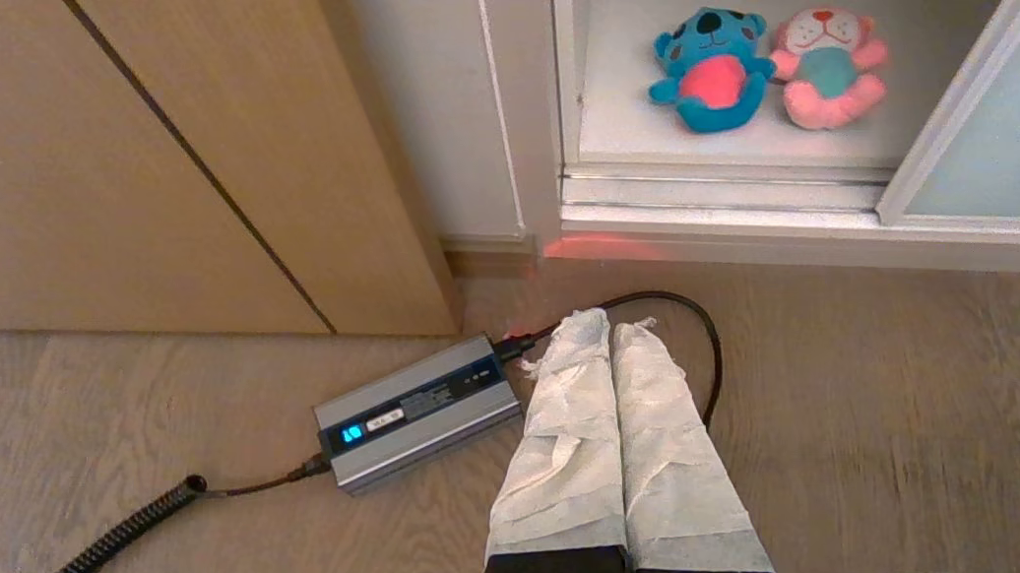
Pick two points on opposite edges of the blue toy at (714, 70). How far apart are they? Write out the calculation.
Physical size: about 14.4 cm
Edges: (662, 65), (769, 77)
Size in the image = sqrt((769 - 662)^2 + (77 - 65)^2) = 108 px
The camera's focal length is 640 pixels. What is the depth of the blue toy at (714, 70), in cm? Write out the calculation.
Depth = focal length * physical size / size in the image = 640 * 14.4 / 108 = 85.3 cm
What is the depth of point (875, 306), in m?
0.818
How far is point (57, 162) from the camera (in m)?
0.543
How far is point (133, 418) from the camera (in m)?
0.837
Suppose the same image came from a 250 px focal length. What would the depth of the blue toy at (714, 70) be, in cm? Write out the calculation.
Depth = focal length * physical size / size in the image = 250 * 14.4 / 108 = 33.3 cm
